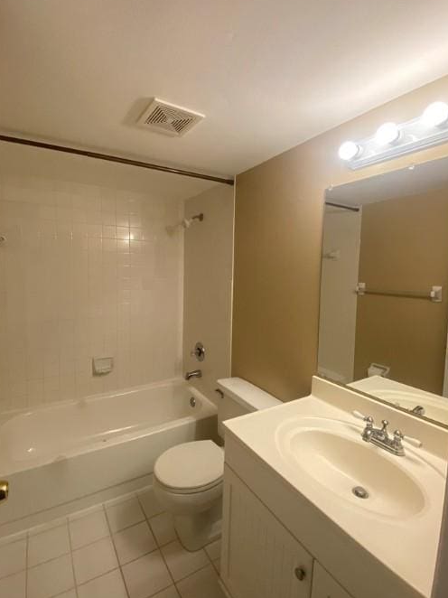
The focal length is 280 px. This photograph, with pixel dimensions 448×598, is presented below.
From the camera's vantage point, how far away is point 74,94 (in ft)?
3.48

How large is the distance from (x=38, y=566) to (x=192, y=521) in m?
0.79

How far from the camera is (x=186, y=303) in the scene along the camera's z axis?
2.72m

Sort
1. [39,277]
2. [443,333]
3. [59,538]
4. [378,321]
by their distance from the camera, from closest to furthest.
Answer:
1. [443,333]
2. [378,321]
3. [59,538]
4. [39,277]

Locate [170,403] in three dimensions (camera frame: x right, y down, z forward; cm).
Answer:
(-52, 99, 268)

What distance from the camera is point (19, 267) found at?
202cm

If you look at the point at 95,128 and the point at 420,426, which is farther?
the point at 95,128

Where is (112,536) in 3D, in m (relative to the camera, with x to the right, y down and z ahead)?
(-0.63, 1.33, 1.59)

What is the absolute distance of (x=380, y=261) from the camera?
1215mm

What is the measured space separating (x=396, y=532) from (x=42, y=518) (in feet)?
6.14

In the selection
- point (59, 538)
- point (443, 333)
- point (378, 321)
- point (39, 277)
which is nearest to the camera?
point (443, 333)

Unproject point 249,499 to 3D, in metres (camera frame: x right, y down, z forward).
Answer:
(0.09, 0.74, 1.06)

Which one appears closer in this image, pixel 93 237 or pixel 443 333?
pixel 443 333

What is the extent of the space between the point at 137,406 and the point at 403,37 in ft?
9.18

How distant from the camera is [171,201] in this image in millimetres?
2604

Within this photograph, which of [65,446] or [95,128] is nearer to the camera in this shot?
[95,128]

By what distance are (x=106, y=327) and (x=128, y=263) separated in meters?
0.60

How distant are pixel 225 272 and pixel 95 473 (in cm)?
157

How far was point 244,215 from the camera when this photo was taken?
6.22 ft

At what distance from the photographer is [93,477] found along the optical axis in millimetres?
1728

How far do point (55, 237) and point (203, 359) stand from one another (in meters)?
1.57

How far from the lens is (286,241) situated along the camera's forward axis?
1.60 metres

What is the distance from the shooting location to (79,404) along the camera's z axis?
7.51 feet
